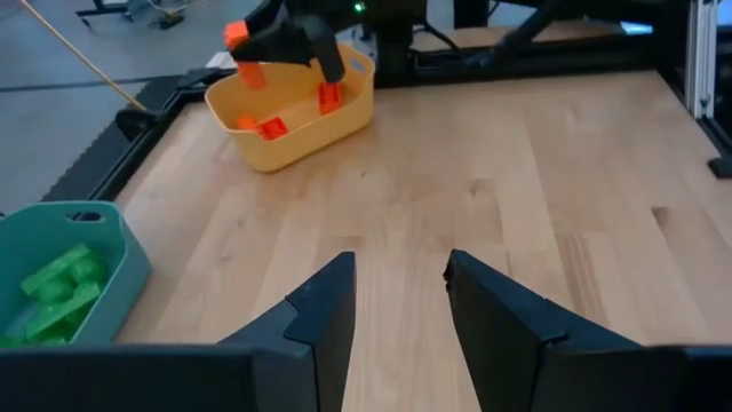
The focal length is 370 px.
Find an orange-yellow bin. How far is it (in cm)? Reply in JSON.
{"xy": [286, 101], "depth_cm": 55.2}
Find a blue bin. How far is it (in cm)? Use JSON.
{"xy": [41, 230], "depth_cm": 38.1}
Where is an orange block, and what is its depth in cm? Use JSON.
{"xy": [332, 95], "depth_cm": 53.5}
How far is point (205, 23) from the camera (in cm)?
326.9
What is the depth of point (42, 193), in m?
1.91
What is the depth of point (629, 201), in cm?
36.5
